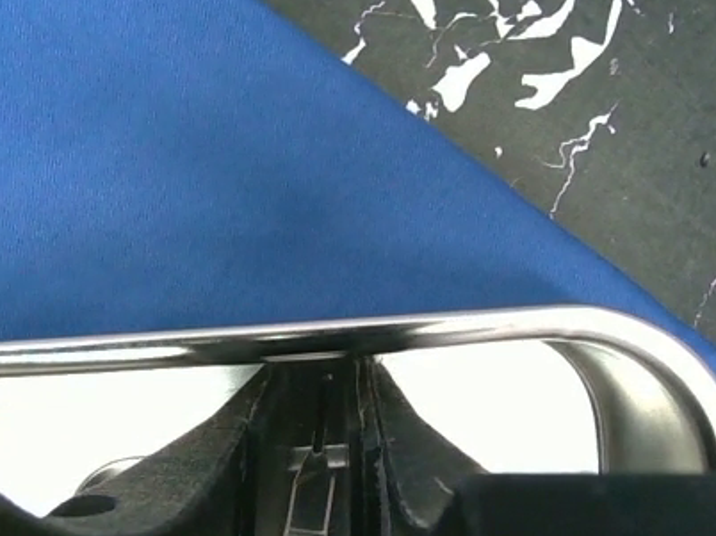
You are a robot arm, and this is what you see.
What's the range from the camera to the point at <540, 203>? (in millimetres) 157
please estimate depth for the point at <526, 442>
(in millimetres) 154
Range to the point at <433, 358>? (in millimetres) 152
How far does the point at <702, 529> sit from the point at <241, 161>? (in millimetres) 128
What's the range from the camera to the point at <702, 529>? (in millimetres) 32
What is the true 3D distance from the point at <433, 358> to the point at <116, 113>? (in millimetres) 85
